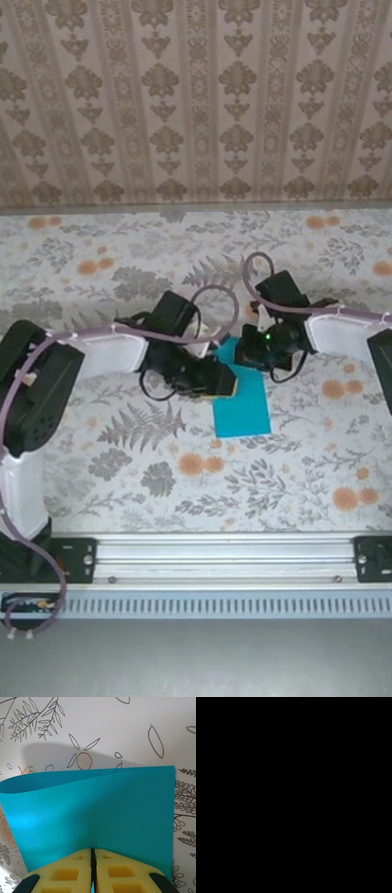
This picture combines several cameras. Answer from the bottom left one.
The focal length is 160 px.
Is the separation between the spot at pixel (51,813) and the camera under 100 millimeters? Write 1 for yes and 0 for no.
1
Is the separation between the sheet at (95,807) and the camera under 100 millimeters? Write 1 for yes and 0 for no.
1
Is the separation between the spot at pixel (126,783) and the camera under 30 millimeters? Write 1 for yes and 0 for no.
0
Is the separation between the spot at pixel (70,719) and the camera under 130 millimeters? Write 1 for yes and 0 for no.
1
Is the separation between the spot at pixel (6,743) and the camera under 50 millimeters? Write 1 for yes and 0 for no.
0
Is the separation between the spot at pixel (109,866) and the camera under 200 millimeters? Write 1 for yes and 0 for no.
1
